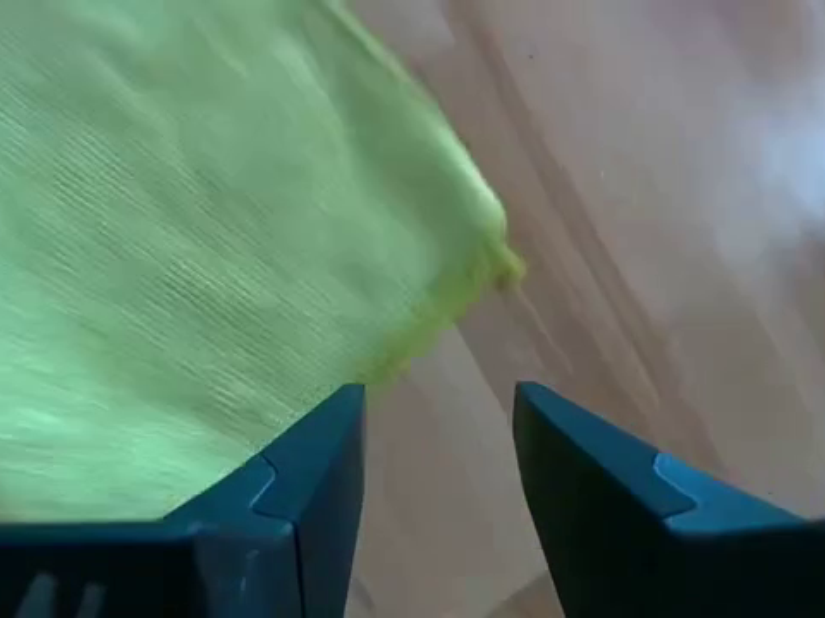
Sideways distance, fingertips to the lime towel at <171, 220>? 2.6in to the left
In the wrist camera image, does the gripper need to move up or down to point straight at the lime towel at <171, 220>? up
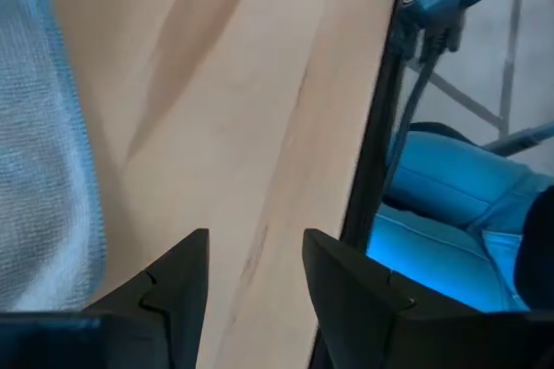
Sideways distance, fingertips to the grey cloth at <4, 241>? 3.9in to the left
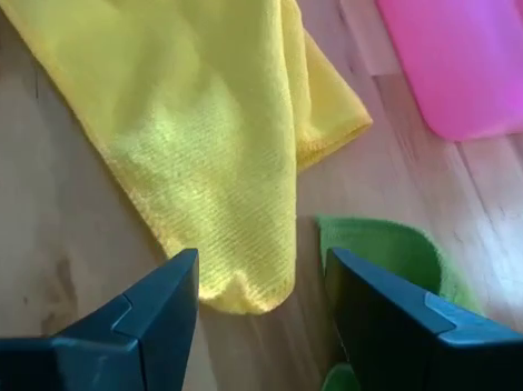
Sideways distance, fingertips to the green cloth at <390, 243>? 2.5in to the right
